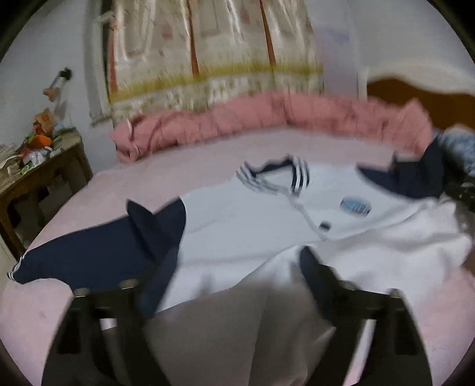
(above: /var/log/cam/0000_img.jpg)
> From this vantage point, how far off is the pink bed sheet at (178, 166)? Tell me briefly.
59.6 cm.
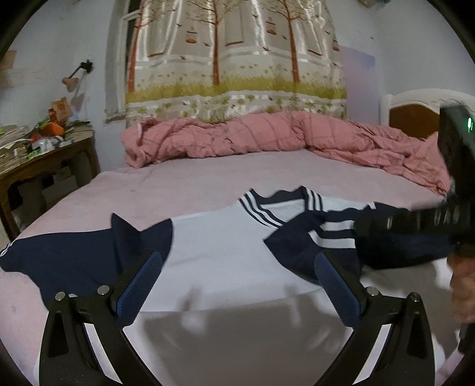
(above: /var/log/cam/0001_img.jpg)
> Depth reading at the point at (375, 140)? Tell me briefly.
Approximately 60.7 cm.
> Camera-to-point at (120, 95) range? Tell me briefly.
It's about 108.8 cm away.
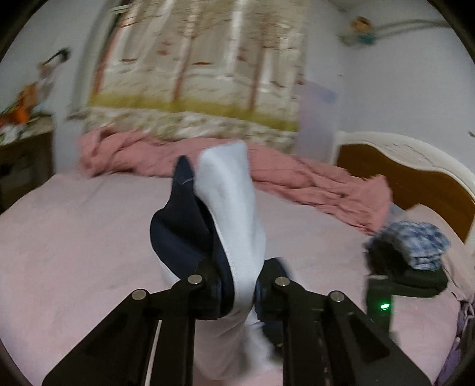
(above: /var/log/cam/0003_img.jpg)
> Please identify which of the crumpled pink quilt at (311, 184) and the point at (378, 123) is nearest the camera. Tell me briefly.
Pretty sure it's the crumpled pink quilt at (311, 184).
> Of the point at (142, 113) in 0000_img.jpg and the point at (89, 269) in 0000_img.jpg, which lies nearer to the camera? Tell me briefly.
Pretty sure it's the point at (89, 269) in 0000_img.jpg.
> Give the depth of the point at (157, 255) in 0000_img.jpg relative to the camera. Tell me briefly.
I'd say 23.9 cm.
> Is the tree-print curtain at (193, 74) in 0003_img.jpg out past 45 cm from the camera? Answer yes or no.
Yes.
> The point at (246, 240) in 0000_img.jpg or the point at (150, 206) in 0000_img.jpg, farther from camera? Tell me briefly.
It would be the point at (150, 206) in 0000_img.jpg.
